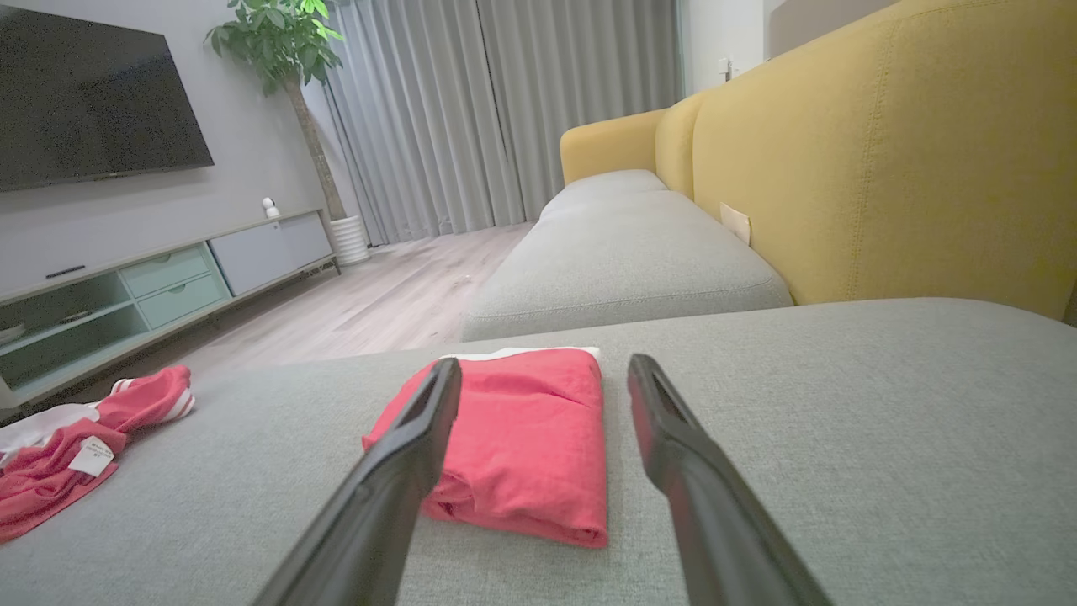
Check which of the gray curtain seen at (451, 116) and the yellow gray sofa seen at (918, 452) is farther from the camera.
the gray curtain
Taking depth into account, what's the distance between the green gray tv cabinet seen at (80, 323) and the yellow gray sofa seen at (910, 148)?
roughly 2606 mm
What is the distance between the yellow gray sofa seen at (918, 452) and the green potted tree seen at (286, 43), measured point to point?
roughly 3868 mm
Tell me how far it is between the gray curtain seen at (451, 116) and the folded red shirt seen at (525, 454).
roughly 4023 mm
